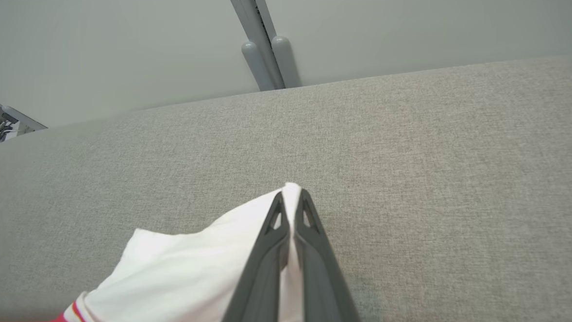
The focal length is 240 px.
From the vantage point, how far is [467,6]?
0.414 metres

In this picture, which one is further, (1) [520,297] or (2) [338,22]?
(2) [338,22]

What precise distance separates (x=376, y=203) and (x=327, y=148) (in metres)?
0.059

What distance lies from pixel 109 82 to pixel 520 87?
2.833 ft

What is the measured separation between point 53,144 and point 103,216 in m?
0.213

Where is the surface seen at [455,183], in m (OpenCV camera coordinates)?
(0.110, 0.015, 0.153)

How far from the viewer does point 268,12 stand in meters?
0.473

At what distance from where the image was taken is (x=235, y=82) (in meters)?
0.635

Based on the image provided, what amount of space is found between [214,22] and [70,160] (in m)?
0.370

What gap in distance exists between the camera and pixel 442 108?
189 mm

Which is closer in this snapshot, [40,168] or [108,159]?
[108,159]

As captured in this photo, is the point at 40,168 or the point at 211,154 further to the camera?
the point at 40,168

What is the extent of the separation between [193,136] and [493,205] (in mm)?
252

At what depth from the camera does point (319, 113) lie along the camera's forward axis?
22.0 cm

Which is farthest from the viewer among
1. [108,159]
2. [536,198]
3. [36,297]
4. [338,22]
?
[338,22]

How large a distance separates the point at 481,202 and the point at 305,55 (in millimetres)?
481

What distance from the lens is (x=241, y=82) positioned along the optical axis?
632 millimetres

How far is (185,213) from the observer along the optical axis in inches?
7.66

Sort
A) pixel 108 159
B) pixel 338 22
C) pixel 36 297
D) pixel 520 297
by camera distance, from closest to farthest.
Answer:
pixel 520 297 → pixel 36 297 → pixel 108 159 → pixel 338 22

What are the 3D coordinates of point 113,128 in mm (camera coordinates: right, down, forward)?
(-220, -42, 307)

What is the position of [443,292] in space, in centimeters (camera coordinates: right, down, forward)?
(8.6, 7.2, 12.4)

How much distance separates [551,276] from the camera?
0.115 metres

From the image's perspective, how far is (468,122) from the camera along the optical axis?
0.175 meters
